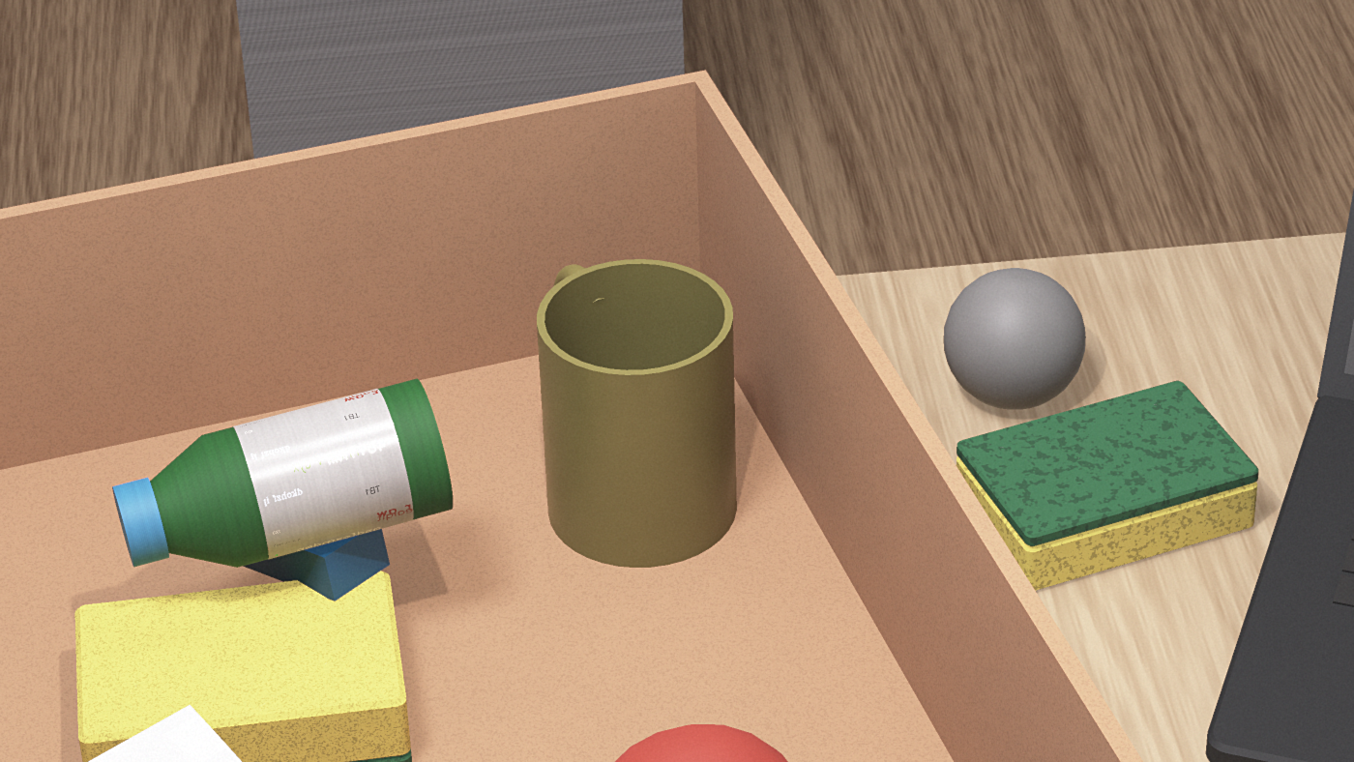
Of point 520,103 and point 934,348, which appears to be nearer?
point 934,348

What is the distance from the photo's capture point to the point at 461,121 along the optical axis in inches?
55.78

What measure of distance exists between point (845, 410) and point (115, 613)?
0.906 feet

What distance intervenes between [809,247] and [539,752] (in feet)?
0.697

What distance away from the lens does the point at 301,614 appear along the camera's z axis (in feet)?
4.303

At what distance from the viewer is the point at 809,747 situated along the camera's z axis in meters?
1.297

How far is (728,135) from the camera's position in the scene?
4.607 feet

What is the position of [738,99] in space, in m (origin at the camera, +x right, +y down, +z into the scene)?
(0.048, -0.221, 2.839)

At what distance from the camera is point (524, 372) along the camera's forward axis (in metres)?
1.480

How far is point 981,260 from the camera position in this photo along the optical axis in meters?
2.656

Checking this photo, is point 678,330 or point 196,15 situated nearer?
point 678,330

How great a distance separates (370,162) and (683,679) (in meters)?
0.243

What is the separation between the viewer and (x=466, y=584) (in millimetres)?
1374

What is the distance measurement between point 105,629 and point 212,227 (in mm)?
179

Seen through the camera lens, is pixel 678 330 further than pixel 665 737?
Yes

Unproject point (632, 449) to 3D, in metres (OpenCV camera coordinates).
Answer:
(-0.017, 0.025, 1.345)

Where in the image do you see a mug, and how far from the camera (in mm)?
(638, 427), 1339 mm

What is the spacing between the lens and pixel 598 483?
4.458 ft
